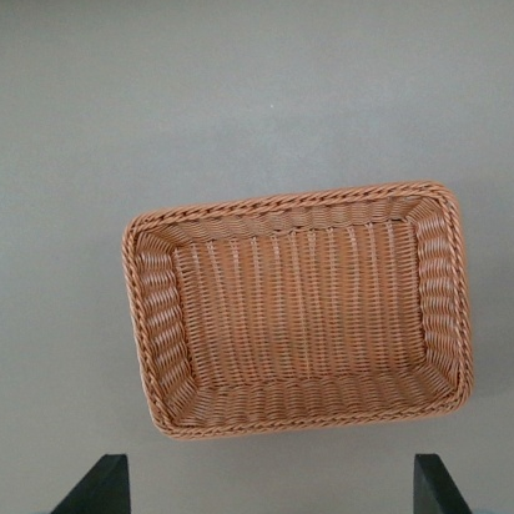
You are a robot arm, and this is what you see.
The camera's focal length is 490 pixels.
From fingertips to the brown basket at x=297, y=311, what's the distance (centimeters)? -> 38.7cm in a straight line.
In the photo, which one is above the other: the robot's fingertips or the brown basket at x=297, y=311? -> The brown basket at x=297, y=311 appears above the robot's fingertips in the photo.
